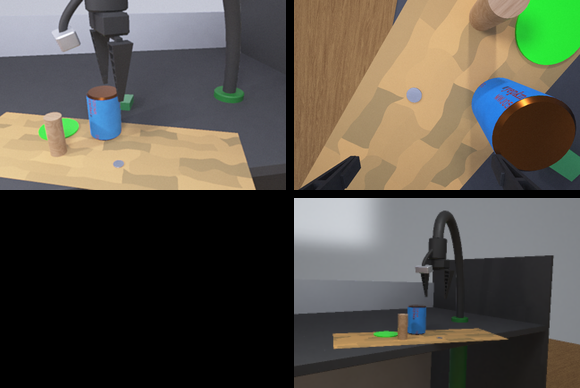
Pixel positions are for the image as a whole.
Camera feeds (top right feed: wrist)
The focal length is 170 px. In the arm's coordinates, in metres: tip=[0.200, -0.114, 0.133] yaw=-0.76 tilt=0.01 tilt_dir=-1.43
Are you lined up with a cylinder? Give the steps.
Cylinder: at (494, 12)
Spot straight below the gripper: (434, 98)
Gap right in the image ≈ 0.053 m
Gap up in the image ≈ 0.095 m
Image right, in the arm's axes = (cos(yaw), sin(yaw)) = (cos(-0.76), sin(-0.76)) = (0.725, -0.689)
Image up, in the arm's axes = (-sin(yaw), cos(yaw)) = (0.689, 0.725)
Move = gap right × image right + gap up × image up = 0.053 × (0.725, -0.689) + 0.095 × (0.689, 0.725) = (0.104, 0.032) m
Target = tip + move = (0.200, -0.114) + (0.104, 0.032) = (0.304, -0.082) m
Distance to move = √(0.104² + 0.032²) = 0.109 m
Lined up (within 0.02 m)? 0.109 ≥ 0.02, so no
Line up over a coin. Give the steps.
Coin: at (414, 95)
Spot straight below the gripper: (434, 98)
Gap right in the image ≈ -0.029 m
Gap up in the image ≈ 0.006 m
Image right, in the arm's axes = (cos(yaw), sin(yaw)) = (cos(-0.76), sin(-0.76)) = (0.725, -0.689)
Image up, in the arm's axes = (-sin(yaw), cos(yaw)) = (0.689, 0.725)
Move = gap right × image right + gap up × image up = -0.029 × (0.725, -0.689) + 0.006 × (0.689, 0.725) = (-0.017, 0.024) m
Target = tip + move = (0.200, -0.114) + (-0.017, 0.024) = (0.183, -0.090) m
Distance to move = √((-0.017)² + 0.024²) = 0.029 m
Lined up to begin with (within 0.02 m)? 0.029 ≥ 0.02, so no
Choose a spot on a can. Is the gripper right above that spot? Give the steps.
Can: at (523, 123)
Spot straight below the gripper: (434, 98)
Gap right in the image ≈ 0.078 m
Gap up in the image ≈ 0.008 m (measured parallel to the ground, though from here the point appears below the landing spot)
Image right, in the arm's axes = (cos(yaw), sin(yaw)) = (cos(-0.76), sin(-0.76)) = (0.725, -0.689)
Image up, in the arm's axes = (-sin(yaw), cos(yaw)) = (0.689, 0.725)
Move = gap right × image right + gap up × image up = 0.078 × (0.725, -0.689) + 0.008 × (0.689, 0.725) = (0.062, -0.048) m
Target = tip + move = (0.200, -0.114) + (0.062, -0.048) = (0.262, -0.162) m
Distance to move = √(0.062² + (-0.048)²) = 0.078 m
Lined up (within 0.02 m)? 0.078 ≥ 0.02, so no
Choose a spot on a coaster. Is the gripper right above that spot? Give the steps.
Coaster: at (552, 30)
Spot straight below the gripper: (434, 98)
Gap right in the image ≈ 0.154 m
Gap up in the image ≈ 0.092 m
Image right, in the arm's axes = (cos(yaw), sin(yaw)) = (cos(-0.76), sin(-0.76)) = (0.725, -0.689)
Image up, in the arm's axes = (-sin(yaw), cos(yaw)) = (0.689, 0.725)
Move = gap right × image right + gap up × image up = 0.154 × (0.725, -0.689) + 0.092 × (0.689, 0.725) = (0.175, -0.039) m
Target = tip + move = (0.200, -0.114) + (0.175, -0.039) = (0.375, -0.153) m
Distance to move = √(0.175² + (-0.039)²) = 0.179 m
Lined up (within 0.02 m)? 0.179 ≥ 0.02, so no
